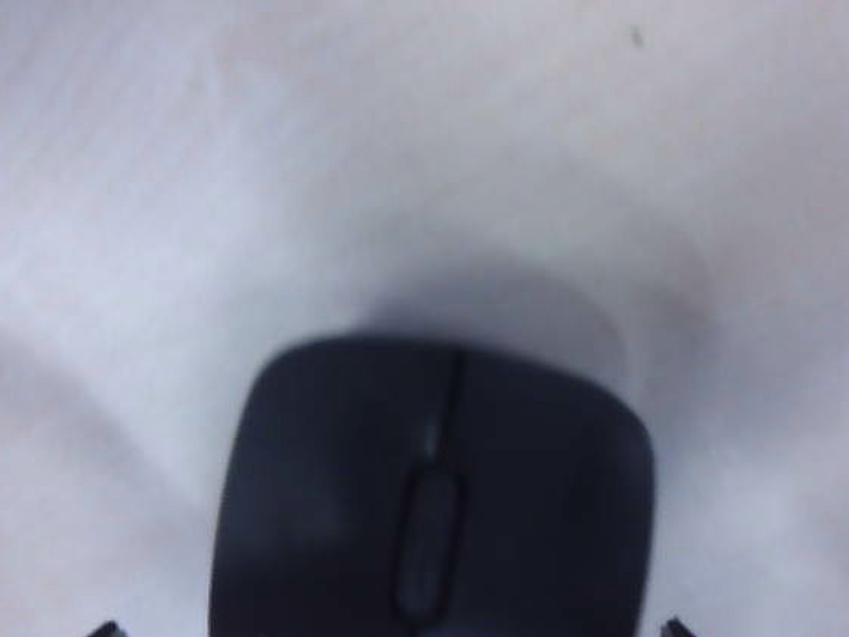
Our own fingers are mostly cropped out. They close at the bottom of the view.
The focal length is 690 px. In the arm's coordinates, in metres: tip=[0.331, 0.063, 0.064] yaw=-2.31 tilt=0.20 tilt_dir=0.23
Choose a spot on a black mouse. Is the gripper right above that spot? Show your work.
Black mouse: at (429, 534)
Going straight down, the gripper lands at: (392, 631)
Offset right in the picture ≈ 0.004 m
Offset up in the picture ≈ 0.015 m
Picture right, in the arm's axes = (cos(yaw), sin(yaw)) = (cos(-2.31), sin(-2.31)) = (-0.674, -0.739)
Picture up, in the arm's axes = (-sin(yaw), cos(yaw)) = (0.739, -0.674)
Move = offset right × picture right + offset up × picture up = 0.004 × (-0.674, -0.739) + 0.015 × (0.739, -0.674) = (0.008, -0.013) m
Goal = tip + move = (0.331, 0.063) + (0.008, -0.013) = (0.339, 0.050) m
Length of the move = √(0.008² + (-0.013)²) = 0.015 m
Lined up (within 0.02 m)? 0.015 < 0.02, so yes
